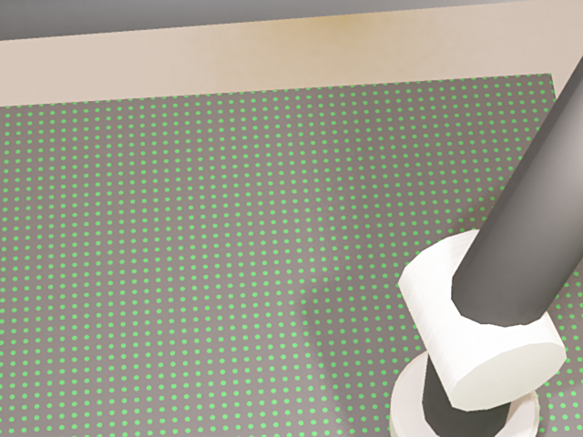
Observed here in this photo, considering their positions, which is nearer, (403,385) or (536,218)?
(536,218)

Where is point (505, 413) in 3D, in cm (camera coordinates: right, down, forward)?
(15.7, 14.4, 122.1)

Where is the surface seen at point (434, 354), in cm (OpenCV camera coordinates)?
(9.6, 9.2, 112.1)

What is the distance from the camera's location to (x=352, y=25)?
2.492 meters

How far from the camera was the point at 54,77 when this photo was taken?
2.445m

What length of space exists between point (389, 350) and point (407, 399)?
71mm

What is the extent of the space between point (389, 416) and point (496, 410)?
11.9 centimetres

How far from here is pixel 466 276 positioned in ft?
3.562

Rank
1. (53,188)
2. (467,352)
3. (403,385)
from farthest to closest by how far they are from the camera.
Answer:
1. (53,188)
2. (403,385)
3. (467,352)

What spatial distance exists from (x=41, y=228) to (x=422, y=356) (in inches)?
13.48

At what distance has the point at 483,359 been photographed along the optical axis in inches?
42.67

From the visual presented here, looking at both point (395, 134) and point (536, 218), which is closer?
point (536, 218)

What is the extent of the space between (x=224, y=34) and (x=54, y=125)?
1.067 meters

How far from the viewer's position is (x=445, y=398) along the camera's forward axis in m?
1.187

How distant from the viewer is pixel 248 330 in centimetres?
133.2

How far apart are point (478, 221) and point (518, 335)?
307 mm

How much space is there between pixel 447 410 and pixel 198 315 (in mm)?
243

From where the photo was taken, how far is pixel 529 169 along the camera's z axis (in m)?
1.001

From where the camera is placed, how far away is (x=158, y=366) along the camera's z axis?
1.316m

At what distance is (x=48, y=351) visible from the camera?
4.342 ft

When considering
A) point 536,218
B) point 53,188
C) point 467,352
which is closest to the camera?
point 536,218

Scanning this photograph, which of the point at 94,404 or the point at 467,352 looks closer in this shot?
the point at 467,352

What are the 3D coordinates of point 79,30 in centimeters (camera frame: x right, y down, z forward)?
(-11.3, -10.0, 88.2)
